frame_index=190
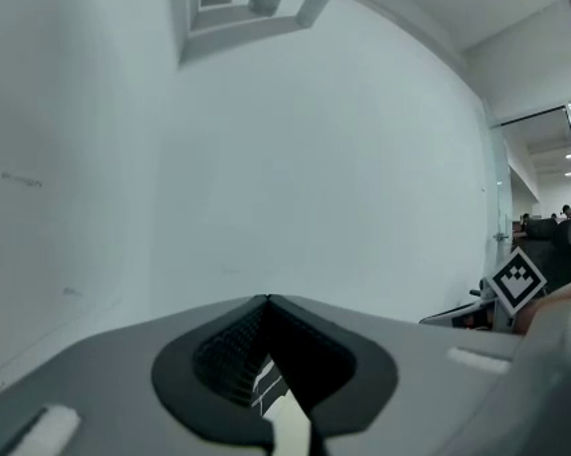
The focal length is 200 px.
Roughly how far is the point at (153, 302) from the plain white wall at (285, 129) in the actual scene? I get 76.1 centimeters.
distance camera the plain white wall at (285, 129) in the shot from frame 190 The depth is 68.8 centimeters.
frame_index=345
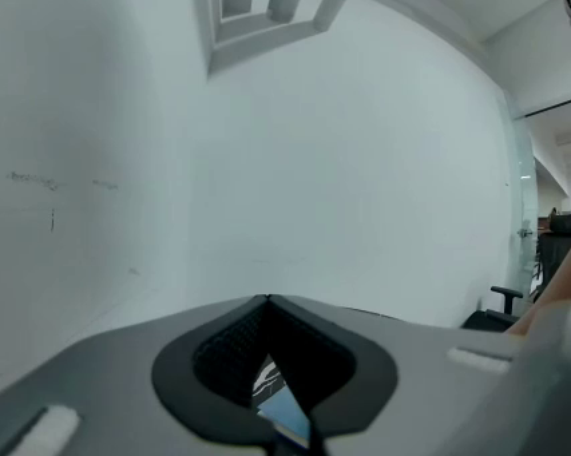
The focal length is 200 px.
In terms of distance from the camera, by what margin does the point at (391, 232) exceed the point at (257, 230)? The point at (391, 232) sits 14.5 centimeters further back.
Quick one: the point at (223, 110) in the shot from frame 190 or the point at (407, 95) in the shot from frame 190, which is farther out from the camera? The point at (407, 95) in the shot from frame 190 is the more distant one.
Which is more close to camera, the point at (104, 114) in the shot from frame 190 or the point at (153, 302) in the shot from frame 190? It's the point at (104, 114) in the shot from frame 190.
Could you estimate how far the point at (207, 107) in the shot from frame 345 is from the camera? 64.7 centimeters, roughly.
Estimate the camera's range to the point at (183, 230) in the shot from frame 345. Roughly 61.2 centimeters.
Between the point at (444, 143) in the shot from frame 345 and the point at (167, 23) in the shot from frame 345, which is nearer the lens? The point at (167, 23) in the shot from frame 345.
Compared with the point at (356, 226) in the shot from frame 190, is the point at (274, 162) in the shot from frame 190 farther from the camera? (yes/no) No.
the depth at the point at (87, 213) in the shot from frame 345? Roughly 17.2 centimeters.
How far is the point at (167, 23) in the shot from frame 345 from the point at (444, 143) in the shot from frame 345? Looks like 137.0 centimeters.
